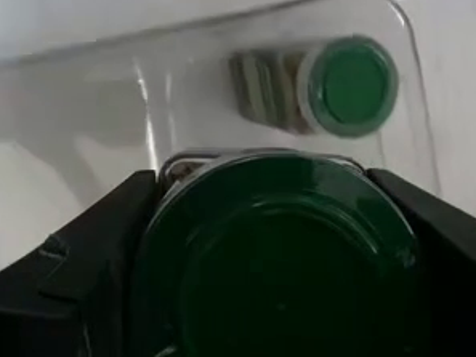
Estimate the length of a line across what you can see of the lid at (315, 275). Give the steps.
Actual size: about 4.4 cm
Endpoints: (133, 275), (425, 275)
Apparent size = 425 - 133 = 292 px
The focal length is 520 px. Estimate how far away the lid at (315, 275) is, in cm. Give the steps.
Depth = focal length * actual size / apparent size = 520 * 4.4 / 292 = 7.8 cm
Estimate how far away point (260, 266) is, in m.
0.075
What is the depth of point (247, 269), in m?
0.075
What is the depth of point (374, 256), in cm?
7.6
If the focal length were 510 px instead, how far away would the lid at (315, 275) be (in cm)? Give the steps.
Depth = focal length * actual size / apparent size = 510 * 4.4 / 292 = 7.7 cm
